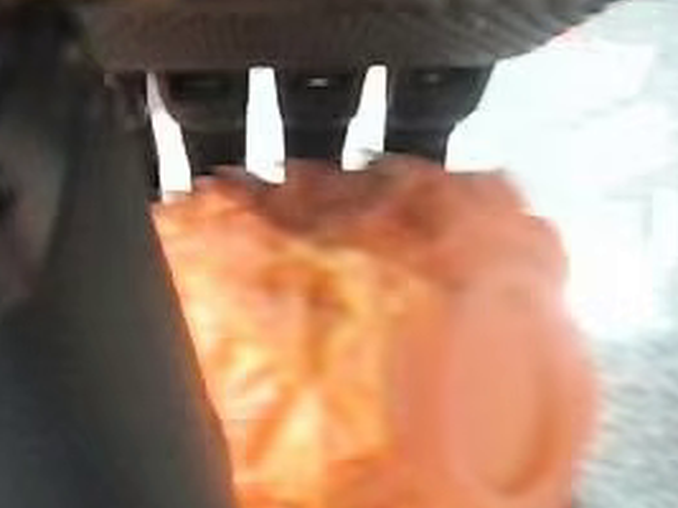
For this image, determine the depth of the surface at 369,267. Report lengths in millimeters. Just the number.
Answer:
104
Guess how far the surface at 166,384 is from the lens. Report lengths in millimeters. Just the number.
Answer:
64
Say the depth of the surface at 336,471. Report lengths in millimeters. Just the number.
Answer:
98
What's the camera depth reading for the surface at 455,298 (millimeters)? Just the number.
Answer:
106
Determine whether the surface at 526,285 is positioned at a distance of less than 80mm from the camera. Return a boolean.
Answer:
false
